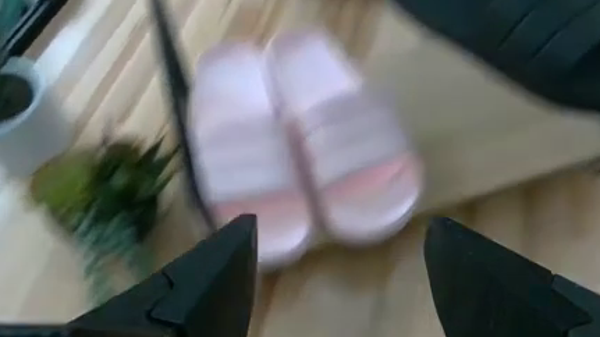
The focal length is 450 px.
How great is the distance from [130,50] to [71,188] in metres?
0.271

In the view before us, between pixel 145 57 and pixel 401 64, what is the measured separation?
330 mm

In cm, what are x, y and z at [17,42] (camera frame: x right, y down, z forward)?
(-36.9, -16.5, 59.1)

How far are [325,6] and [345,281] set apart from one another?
0.403m

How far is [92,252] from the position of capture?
1.302 feet

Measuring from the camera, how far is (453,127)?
1.531 feet

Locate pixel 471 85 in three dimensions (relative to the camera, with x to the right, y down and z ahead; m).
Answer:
(0.192, -0.093, 0.498)

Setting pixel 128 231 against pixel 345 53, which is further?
pixel 345 53

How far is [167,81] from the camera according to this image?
0.320m

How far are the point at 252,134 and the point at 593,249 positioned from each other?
35.1cm

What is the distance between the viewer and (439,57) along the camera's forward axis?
1.709ft

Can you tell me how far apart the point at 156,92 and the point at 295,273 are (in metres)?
0.289

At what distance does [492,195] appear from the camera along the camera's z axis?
1.546 feet

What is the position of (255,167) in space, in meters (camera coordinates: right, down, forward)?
(-0.036, -0.001, 0.375)

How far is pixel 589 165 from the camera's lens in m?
0.489

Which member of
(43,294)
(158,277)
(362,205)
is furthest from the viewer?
(43,294)

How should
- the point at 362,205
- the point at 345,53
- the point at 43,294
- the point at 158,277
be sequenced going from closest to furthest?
1. the point at 158,277
2. the point at 362,205
3. the point at 43,294
4. the point at 345,53

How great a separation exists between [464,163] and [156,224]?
0.315 meters

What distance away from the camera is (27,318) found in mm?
414

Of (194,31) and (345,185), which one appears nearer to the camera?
(345,185)

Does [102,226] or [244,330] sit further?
[102,226]

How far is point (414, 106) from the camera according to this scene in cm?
48.3

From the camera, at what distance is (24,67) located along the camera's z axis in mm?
477
